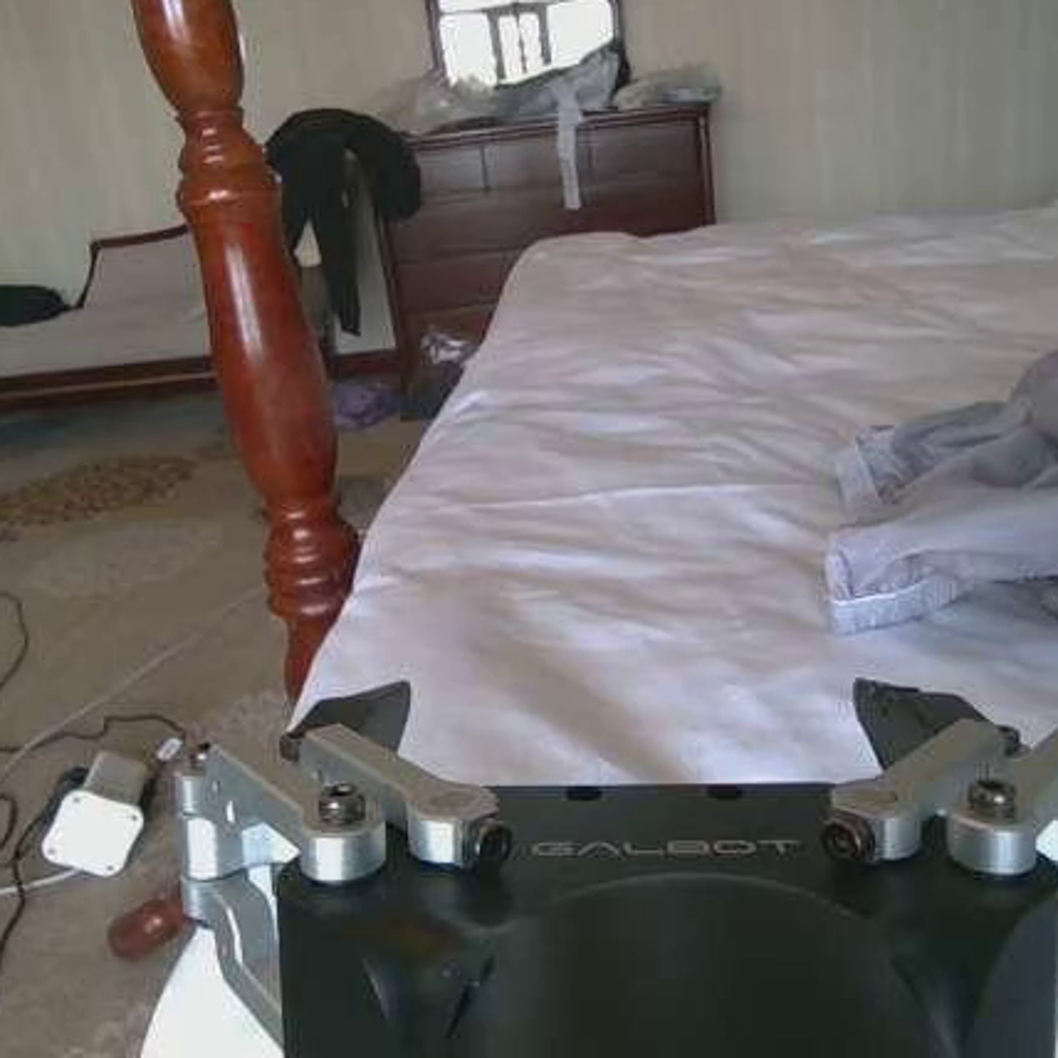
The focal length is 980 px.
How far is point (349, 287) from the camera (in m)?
3.097
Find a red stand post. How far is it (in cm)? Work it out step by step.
Location: (245, 270)
Edges: (203, 281), (289, 261)
Size in pixels = √((289 - 203)² + (281 - 261)²) = 88 px
Physical size ≈ 7.6 cm
Depth = focal length · physical size / size in pixels = 980 · 7.6 / 88 = 84.6 cm
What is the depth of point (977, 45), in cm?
363.1
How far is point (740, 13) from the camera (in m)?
3.589
